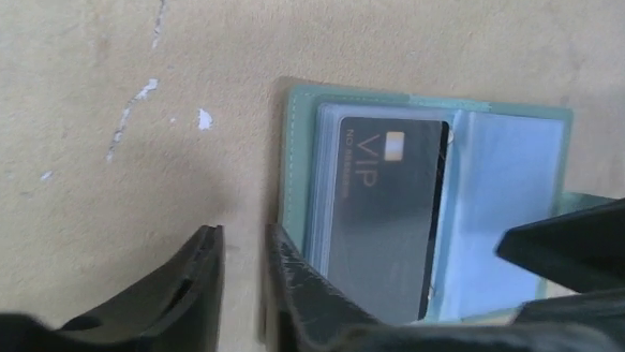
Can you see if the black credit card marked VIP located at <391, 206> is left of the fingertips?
No
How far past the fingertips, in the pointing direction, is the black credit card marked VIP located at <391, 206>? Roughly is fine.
The fingertips would draw level with the black credit card marked VIP located at <391, 206> after a forward move of 1 in.
